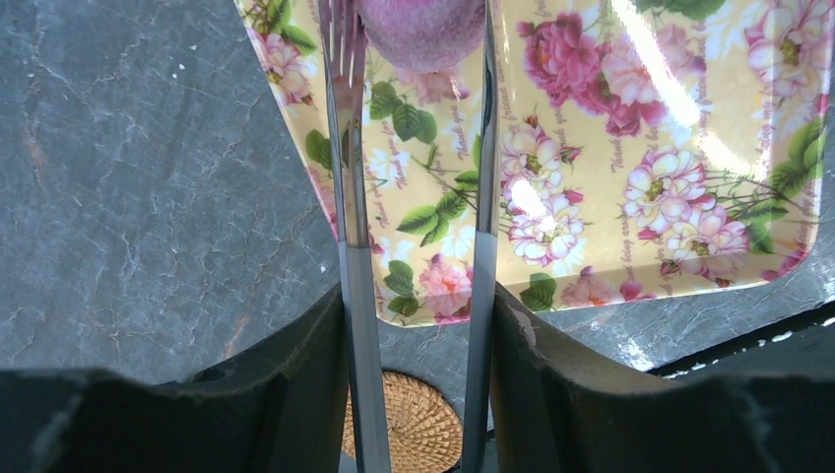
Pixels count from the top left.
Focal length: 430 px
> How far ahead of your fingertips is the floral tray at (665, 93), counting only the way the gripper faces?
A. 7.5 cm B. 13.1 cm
A.
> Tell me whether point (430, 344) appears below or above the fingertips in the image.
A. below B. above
A.
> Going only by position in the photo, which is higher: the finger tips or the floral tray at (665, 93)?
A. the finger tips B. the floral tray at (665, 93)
B.
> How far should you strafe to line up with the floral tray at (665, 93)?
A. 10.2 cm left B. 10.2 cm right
B.
